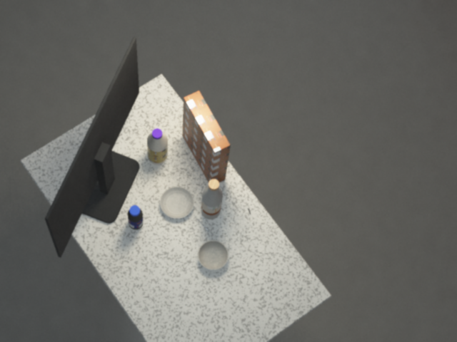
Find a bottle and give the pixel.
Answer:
(211, 200)

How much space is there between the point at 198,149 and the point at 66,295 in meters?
0.962

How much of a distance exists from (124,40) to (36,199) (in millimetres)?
748

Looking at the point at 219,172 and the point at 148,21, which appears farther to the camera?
the point at 148,21

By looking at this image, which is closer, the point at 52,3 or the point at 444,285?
the point at 444,285

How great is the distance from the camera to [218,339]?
2.972m

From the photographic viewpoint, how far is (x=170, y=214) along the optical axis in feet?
10.128

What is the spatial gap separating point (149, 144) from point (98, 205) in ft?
0.801

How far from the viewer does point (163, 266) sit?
9.977 ft

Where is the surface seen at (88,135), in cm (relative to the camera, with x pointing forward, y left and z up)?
(269.2, 36.6, 9.3)

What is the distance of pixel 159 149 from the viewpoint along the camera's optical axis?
3.040 m

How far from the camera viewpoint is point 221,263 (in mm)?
3041

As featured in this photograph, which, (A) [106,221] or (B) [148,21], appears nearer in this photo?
(A) [106,221]

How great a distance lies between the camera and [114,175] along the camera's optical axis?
3124 mm

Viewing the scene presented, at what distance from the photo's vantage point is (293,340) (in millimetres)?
3700

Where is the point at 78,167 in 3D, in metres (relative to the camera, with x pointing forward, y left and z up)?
(2.716, 0.396, 0.010)

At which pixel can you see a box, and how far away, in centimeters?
[205,137], 290.5 centimeters

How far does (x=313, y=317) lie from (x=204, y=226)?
83.5 cm

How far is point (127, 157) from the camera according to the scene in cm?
314.8
